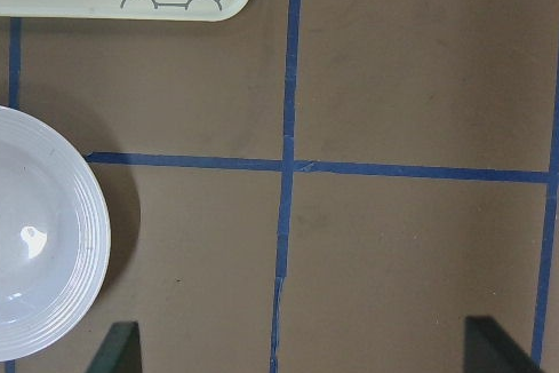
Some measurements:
In which direction and by how much should the end effector translate sideways to align with the plate seen at <1, 222>? Report lengths in centimetres. Tell me briefly. Roughly 24.5 cm left for the plate seen at <1, 222>.
how far forward along the tool axis is the plate seen at <1, 222> relative to the finger tips
Report lengths in centimetres. Tell me briefly. The plate seen at <1, 222>: 31.4 cm.
